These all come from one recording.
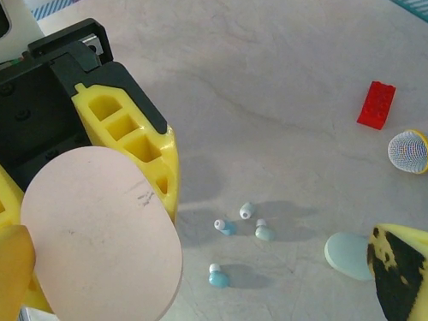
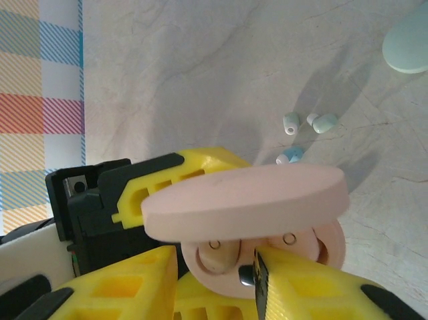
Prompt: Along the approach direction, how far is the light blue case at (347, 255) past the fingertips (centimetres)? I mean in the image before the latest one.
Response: 18.5 cm.

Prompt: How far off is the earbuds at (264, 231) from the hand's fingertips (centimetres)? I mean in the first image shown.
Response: 32.4 cm.

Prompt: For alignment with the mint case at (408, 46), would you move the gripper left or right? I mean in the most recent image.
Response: Right.

